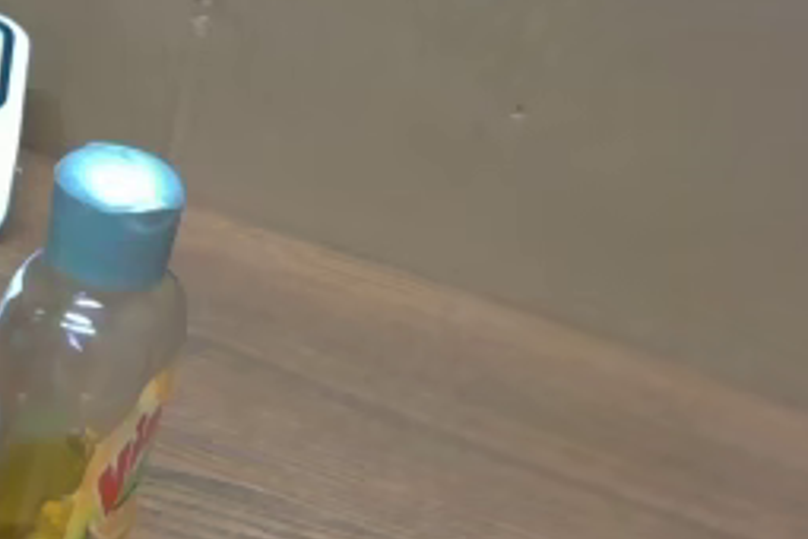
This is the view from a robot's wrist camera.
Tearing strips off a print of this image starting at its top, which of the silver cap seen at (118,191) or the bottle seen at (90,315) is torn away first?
the silver cap

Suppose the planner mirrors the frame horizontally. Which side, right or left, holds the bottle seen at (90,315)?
right

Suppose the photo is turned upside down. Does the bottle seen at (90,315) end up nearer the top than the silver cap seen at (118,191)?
yes

